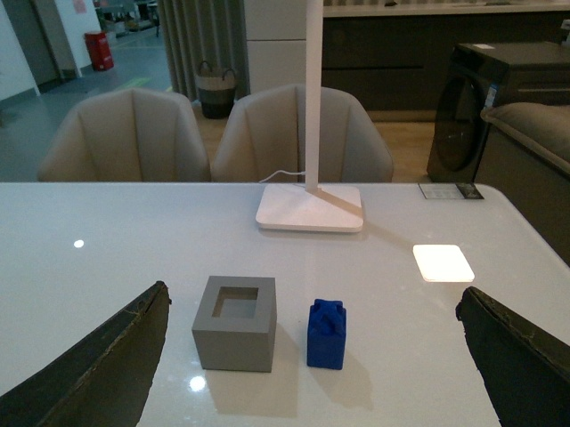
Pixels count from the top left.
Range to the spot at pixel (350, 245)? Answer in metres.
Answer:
The depth is 0.68 metres.
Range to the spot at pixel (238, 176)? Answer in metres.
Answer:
The depth is 0.94 metres.
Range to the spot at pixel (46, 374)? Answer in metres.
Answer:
The depth is 0.07 metres.
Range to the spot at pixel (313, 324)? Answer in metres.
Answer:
The depth is 0.42 metres.
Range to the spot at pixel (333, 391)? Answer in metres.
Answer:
The depth is 0.42 metres.
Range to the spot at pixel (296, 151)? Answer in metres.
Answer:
The depth is 1.03 metres.
